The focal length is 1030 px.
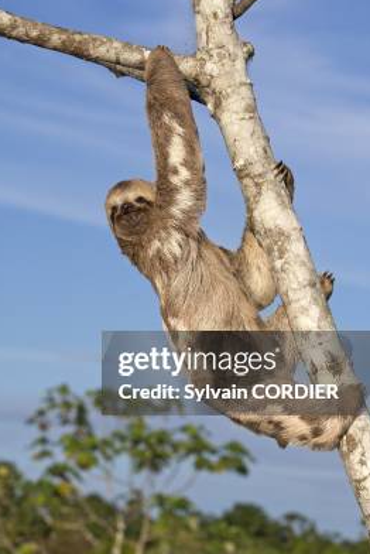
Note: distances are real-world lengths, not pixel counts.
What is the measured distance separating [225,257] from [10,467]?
38.2 m

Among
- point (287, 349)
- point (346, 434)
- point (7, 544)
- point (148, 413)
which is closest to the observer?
point (346, 434)

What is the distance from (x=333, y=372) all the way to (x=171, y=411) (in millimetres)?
24296

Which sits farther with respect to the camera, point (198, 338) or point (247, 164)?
point (198, 338)

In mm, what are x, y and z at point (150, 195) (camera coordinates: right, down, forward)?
(-275, -645, 8155)

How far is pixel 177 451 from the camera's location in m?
33.0

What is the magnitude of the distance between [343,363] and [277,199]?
104cm

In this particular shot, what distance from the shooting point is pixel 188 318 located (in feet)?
25.6

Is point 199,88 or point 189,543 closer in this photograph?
point 199,88

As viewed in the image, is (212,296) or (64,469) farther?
(64,469)

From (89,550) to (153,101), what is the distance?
3945cm

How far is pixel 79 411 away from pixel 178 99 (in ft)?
92.4

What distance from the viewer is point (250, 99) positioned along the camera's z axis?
638cm

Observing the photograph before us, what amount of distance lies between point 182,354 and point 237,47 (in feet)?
7.98

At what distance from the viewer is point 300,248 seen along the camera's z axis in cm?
608

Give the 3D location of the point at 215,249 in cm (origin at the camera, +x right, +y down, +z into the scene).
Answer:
(24, -21, 803)

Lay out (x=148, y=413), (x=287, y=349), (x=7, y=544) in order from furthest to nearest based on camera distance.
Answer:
1. (x=7, y=544)
2. (x=148, y=413)
3. (x=287, y=349)

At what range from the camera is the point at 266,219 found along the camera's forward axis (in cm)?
616

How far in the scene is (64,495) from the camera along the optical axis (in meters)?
35.6

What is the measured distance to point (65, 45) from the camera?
6876 mm

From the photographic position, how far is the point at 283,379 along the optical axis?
7.43 m

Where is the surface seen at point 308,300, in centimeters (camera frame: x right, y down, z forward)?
(72, 14, 604)

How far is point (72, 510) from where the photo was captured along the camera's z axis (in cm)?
3860
